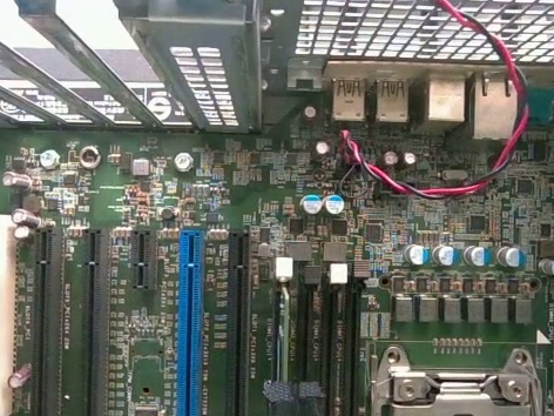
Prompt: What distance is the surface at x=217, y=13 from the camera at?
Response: ~95 mm.

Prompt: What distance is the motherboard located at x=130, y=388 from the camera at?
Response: ~197 mm.

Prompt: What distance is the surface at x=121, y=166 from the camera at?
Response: ~200 mm.

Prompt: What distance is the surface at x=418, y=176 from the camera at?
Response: ~205 mm.

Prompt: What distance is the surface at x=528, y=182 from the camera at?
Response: ~206 mm.

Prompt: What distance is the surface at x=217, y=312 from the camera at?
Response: ~199 mm.

